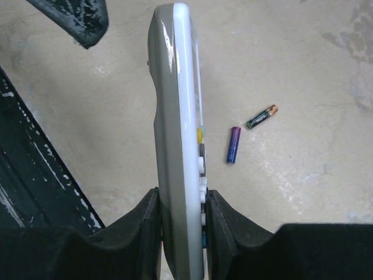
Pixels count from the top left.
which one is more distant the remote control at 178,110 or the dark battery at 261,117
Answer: The dark battery
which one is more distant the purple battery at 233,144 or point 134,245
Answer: The purple battery at 233,144
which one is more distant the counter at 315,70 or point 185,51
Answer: The counter at 315,70
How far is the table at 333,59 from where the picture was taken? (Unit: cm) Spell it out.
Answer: Thirty-four centimetres
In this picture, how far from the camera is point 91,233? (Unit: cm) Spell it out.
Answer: Twenty-seven centimetres
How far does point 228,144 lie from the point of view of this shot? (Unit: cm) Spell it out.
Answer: Thirty centimetres
